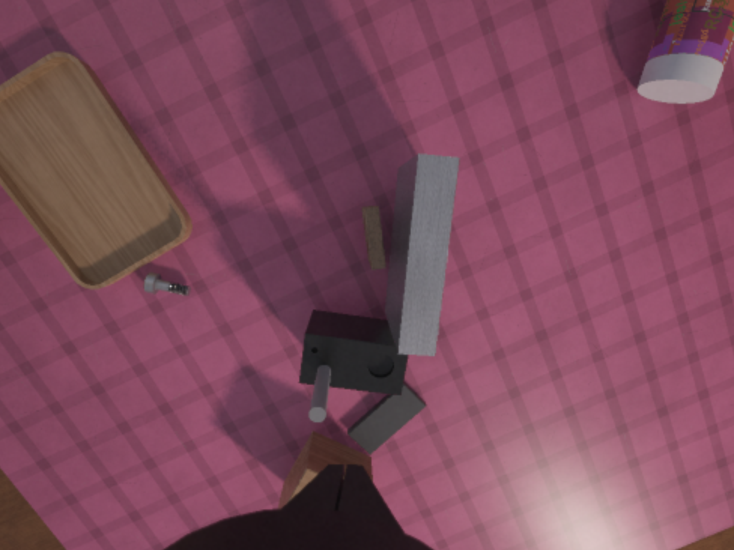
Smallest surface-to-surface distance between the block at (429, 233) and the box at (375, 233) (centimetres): 0.7 centimetres
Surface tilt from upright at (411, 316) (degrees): 89°
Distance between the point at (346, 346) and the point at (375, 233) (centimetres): 7.3 centimetres
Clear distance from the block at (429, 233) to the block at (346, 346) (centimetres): 0.6 centimetres
